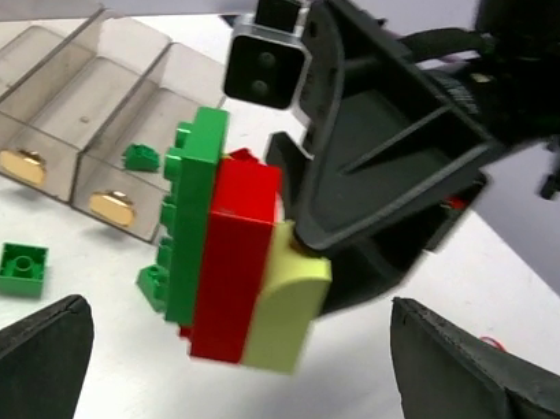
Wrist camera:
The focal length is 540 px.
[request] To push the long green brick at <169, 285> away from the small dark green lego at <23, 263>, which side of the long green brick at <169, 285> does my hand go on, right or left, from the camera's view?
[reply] Left
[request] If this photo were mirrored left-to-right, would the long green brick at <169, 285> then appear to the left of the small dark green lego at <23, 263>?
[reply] Yes
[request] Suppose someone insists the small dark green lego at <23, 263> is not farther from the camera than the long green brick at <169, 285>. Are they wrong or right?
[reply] Wrong
